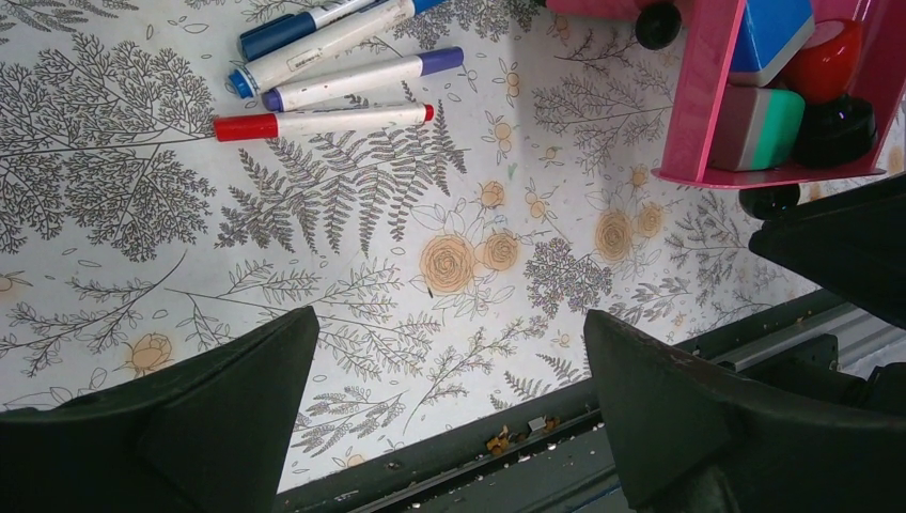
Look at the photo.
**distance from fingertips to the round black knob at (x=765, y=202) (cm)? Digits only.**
22.1

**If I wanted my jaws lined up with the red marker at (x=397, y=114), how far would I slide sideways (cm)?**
left by 3.2

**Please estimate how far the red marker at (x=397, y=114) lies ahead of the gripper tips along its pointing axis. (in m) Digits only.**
0.159

